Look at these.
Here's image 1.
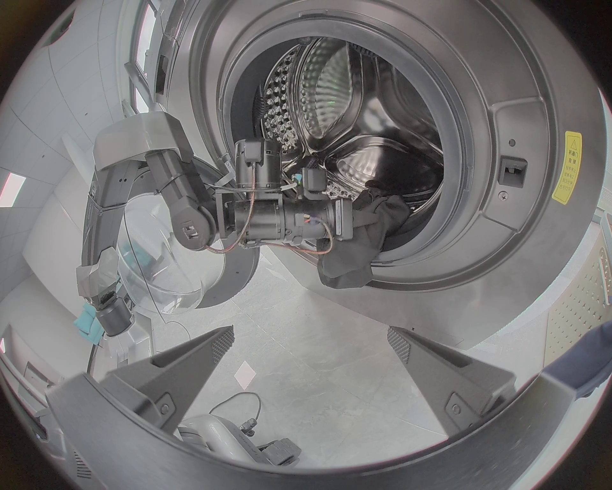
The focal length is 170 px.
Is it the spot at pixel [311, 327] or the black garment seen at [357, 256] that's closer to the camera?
black garment seen at [357, 256]
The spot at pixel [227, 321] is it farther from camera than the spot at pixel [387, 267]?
Yes.
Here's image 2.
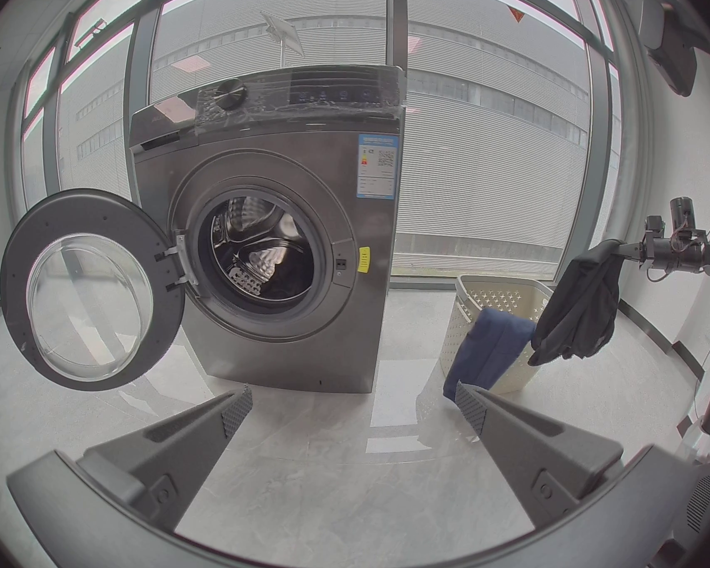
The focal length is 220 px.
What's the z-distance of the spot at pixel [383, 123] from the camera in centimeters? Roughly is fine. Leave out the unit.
31
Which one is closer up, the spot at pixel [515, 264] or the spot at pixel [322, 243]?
spot at pixel [322, 243]
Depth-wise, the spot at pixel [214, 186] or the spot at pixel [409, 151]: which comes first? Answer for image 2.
spot at pixel [214, 186]
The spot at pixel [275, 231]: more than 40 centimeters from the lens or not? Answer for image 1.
No.
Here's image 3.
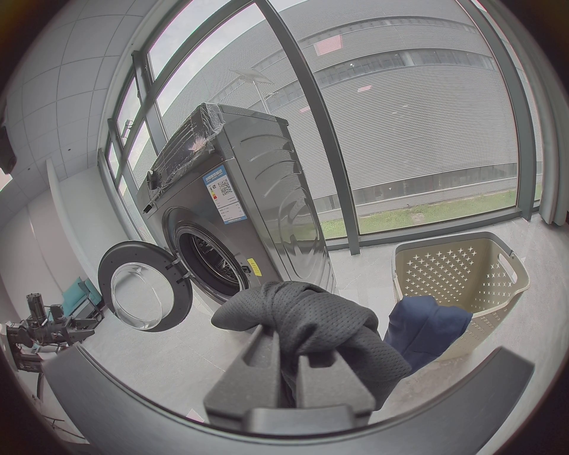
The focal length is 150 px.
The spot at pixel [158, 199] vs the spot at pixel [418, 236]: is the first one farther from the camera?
No.
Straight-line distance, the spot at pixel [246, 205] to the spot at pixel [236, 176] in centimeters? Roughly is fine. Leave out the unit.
6
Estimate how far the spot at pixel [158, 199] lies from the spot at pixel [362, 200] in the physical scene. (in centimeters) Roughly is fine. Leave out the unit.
106
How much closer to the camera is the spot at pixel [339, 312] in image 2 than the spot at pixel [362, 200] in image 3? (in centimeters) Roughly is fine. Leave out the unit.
45
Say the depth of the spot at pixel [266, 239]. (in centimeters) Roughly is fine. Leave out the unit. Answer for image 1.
17
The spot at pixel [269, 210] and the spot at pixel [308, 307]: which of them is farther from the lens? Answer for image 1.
spot at pixel [308, 307]
